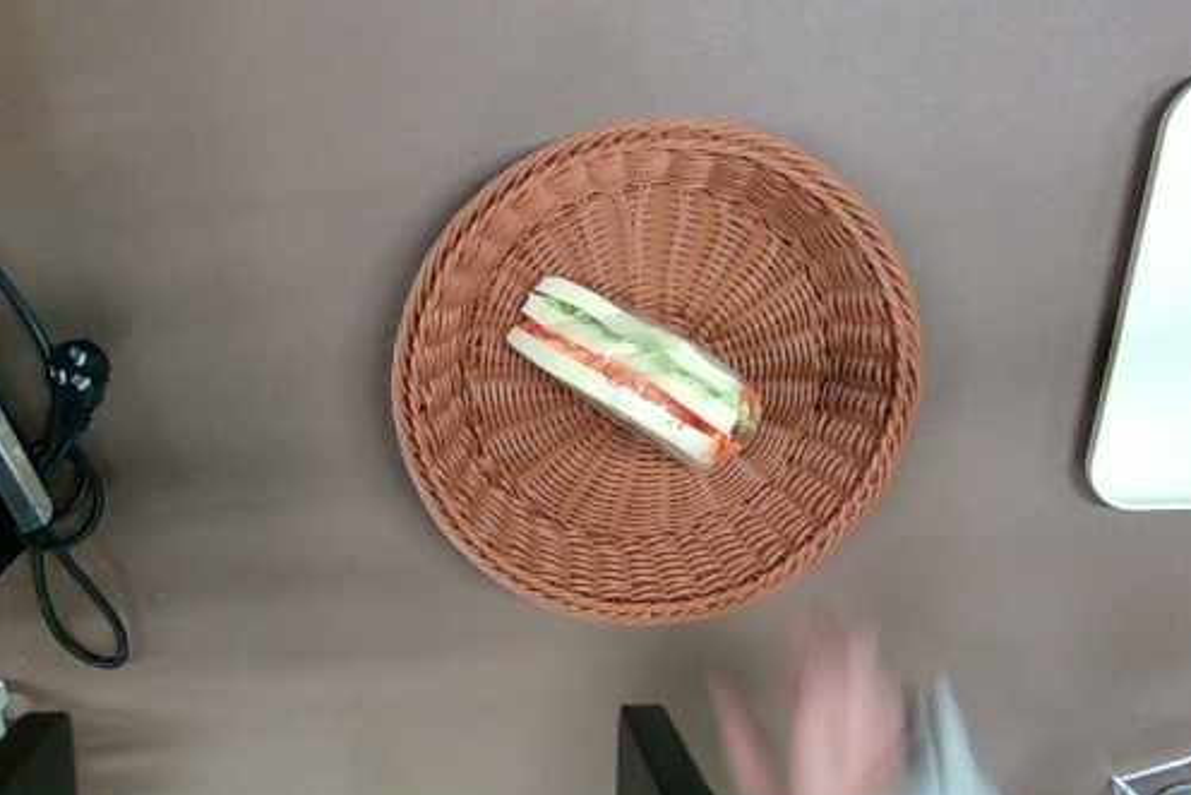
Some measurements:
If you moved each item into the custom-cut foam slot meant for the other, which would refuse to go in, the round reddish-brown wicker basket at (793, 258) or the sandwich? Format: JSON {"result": "the round reddish-brown wicker basket"}
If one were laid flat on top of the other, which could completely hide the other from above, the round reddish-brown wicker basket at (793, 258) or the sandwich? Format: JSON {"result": "the round reddish-brown wicker basket"}
